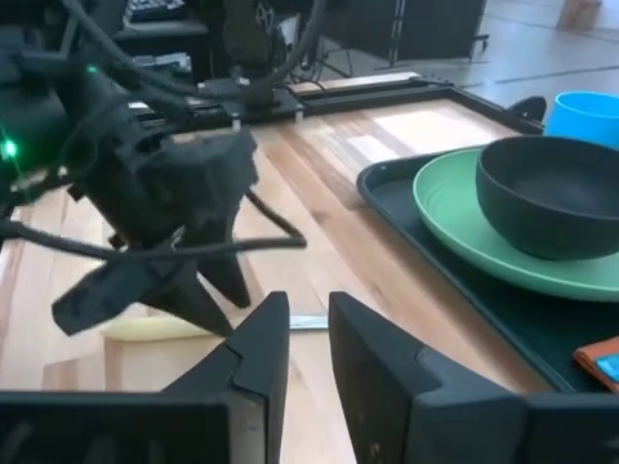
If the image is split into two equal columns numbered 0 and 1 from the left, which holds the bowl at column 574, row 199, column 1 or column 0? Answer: Column 1
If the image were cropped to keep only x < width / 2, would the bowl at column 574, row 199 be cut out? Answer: Yes
